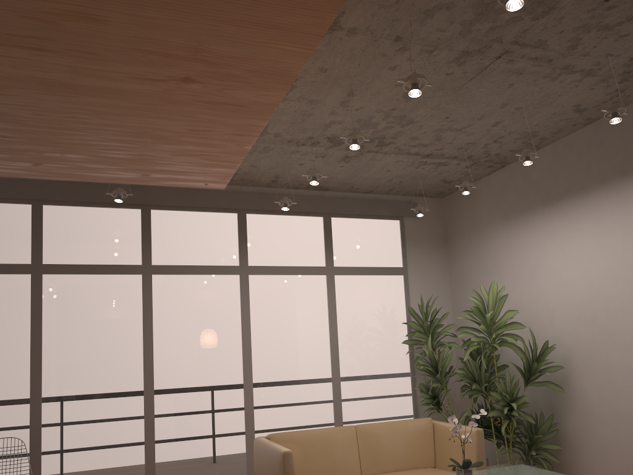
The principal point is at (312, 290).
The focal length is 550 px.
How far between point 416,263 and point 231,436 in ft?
9.92

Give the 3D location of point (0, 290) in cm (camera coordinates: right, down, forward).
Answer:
(-294, 0, 514)

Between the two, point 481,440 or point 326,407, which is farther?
point 326,407

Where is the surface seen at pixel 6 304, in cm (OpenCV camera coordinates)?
(-288, 13, 514)

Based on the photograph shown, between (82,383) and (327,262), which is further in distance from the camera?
(327,262)

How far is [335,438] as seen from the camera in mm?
4793

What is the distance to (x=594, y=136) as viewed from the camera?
482cm

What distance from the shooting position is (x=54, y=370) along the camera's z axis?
521 cm

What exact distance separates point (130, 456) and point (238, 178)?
119 inches

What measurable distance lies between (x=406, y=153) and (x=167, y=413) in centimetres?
353

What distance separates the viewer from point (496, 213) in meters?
6.05

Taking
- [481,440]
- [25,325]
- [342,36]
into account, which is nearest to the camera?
[342,36]

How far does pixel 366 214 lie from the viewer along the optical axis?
21.6ft

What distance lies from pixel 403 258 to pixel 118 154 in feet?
14.2

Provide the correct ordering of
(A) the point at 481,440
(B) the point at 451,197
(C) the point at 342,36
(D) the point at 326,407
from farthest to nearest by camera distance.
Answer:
(B) the point at 451,197 > (D) the point at 326,407 > (A) the point at 481,440 > (C) the point at 342,36

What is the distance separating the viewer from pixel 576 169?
501 cm

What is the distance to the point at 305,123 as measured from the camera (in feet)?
14.9

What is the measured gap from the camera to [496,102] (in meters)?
4.34

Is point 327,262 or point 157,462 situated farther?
point 327,262

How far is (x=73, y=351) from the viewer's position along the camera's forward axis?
529 cm

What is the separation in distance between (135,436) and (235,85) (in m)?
4.12

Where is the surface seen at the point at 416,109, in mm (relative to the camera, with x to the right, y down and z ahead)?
(841, -1453, 4389)

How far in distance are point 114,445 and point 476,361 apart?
3590 millimetres
